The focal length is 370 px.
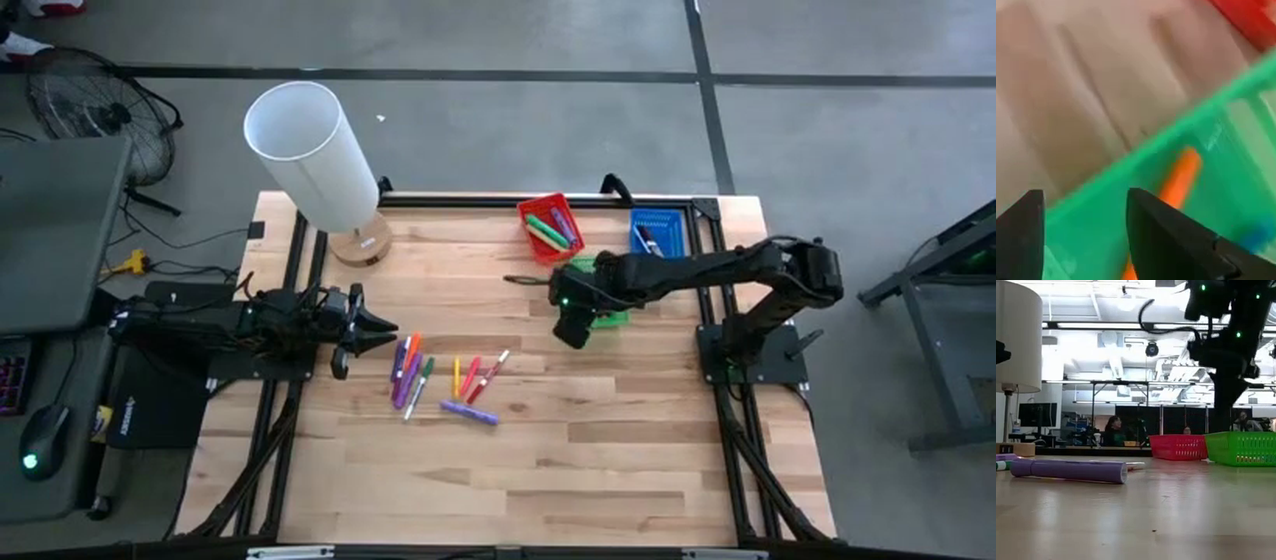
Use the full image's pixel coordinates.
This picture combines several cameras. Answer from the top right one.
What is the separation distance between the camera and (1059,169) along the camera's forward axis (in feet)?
0.642

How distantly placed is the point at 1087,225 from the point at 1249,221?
9.8 centimetres

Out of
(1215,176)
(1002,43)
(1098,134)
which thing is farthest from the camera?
(1215,176)

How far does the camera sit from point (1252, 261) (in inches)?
2.81

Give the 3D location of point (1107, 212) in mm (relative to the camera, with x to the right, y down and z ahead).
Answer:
(-16, 39, 203)

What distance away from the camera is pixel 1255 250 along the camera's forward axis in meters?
0.234

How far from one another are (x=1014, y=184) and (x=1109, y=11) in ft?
0.351

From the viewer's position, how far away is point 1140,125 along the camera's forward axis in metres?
0.213

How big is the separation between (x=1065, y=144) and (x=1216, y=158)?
87 mm

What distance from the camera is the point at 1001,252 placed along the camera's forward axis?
2.55 inches

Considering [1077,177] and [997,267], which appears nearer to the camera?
[997,267]

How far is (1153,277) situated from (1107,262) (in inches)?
4.88

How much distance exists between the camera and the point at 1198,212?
22.5 centimetres

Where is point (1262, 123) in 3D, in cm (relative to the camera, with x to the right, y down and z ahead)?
(6.3, -0.8, 21.2)

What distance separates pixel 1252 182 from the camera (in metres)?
0.236

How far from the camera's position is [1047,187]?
19.3 centimetres

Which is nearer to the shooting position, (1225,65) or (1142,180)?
(1142,180)
